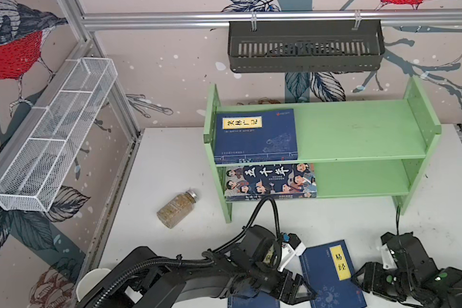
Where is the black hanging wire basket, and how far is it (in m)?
(255, 46), 0.953 m
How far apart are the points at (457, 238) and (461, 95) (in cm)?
49.5
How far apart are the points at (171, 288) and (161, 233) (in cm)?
54.9
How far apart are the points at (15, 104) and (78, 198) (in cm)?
30.6
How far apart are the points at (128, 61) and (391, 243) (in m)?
0.91
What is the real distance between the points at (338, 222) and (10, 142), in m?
0.79
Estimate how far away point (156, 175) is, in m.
1.10
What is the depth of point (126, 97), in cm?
116.4
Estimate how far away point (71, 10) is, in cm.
90.1
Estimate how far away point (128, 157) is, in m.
1.22
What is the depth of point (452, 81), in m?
1.13
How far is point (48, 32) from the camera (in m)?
0.85
